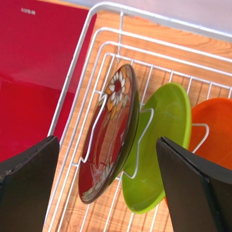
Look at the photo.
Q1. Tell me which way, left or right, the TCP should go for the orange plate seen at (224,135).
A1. Right, as far as I can tell.

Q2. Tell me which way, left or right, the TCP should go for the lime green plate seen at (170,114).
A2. Right, as far as I can tell.

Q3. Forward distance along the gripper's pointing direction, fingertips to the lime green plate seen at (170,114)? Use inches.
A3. Still 2.0 in.

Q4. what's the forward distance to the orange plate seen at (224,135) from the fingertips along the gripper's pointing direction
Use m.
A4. 0.037 m ahead.

